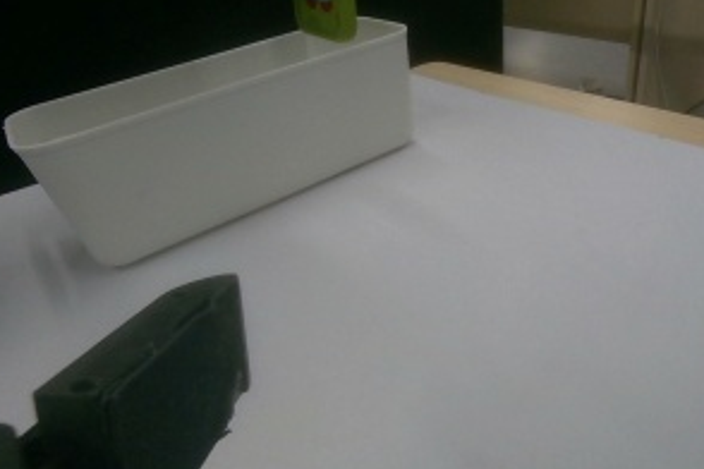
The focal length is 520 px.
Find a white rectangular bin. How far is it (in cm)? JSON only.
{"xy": [156, 154], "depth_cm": 32.4}
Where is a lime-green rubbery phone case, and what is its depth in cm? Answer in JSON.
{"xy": [324, 8], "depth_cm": 39.5}
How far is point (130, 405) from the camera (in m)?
0.060
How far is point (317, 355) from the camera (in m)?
0.264
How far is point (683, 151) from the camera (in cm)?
38.9
